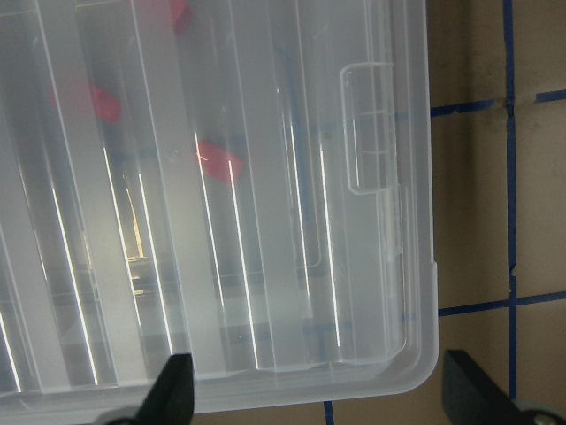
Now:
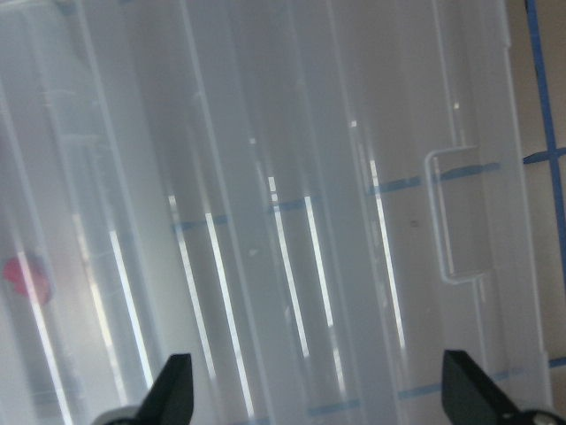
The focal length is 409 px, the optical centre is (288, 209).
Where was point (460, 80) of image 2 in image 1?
out of view
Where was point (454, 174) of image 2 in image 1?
out of view
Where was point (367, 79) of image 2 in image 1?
out of view
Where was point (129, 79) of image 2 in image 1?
out of view
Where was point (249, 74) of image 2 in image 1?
out of view
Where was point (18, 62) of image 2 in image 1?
out of view
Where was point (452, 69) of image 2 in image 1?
out of view
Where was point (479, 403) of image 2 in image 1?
on the gripper
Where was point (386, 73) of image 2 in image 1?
out of view
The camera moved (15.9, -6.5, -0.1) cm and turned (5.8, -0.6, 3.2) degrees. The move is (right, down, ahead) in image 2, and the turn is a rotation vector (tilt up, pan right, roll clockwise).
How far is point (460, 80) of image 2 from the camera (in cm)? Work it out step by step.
Match in image 1: out of view, so can't triangulate
Estimated depth ≈ 44.3 cm
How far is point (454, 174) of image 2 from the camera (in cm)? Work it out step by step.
Match in image 1: out of view, so can't triangulate
Estimated depth ≈ 45.4 cm
